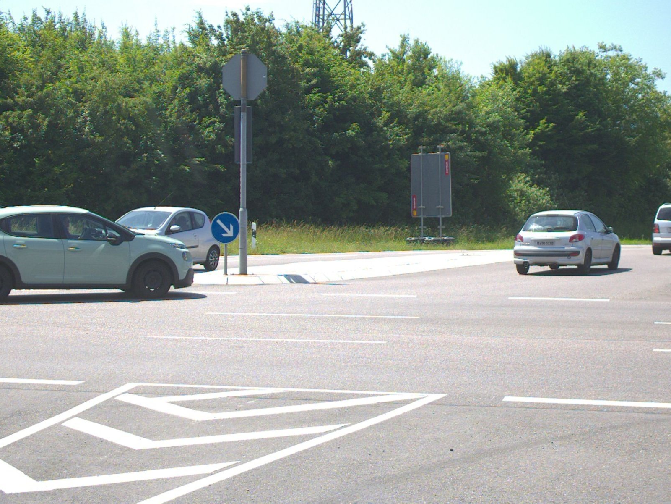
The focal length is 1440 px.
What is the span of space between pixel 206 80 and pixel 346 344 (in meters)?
46.5

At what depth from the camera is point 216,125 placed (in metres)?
61.9

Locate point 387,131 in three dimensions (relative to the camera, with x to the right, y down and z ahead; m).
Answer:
(2.38, -5.50, 65.94)

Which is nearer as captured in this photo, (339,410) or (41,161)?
(339,410)

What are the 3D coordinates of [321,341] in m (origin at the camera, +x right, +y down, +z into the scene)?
(-0.17, 1.04, 16.79)

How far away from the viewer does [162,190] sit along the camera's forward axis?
59.6 meters

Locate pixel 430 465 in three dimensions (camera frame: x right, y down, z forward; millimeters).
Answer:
(591, 1319, 8960)

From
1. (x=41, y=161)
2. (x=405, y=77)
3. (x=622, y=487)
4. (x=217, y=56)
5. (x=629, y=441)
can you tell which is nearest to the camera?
(x=622, y=487)

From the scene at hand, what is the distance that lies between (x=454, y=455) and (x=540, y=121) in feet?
221

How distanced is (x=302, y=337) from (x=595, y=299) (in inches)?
297

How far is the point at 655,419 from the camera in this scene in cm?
1122

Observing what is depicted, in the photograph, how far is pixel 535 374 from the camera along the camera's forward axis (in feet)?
45.7

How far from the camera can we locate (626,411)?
38.0 ft

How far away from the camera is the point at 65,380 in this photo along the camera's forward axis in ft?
43.2

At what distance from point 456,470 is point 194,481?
1.69 meters

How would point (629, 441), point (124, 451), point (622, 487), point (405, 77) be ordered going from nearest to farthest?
1. point (622, 487)
2. point (124, 451)
3. point (629, 441)
4. point (405, 77)

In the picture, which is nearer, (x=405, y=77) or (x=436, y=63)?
(x=405, y=77)

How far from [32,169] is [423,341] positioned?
4135cm

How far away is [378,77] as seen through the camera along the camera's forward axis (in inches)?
2787

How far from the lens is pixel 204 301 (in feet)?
73.6

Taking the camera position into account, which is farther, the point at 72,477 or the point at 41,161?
the point at 41,161

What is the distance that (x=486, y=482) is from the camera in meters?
8.43

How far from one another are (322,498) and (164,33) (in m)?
65.0
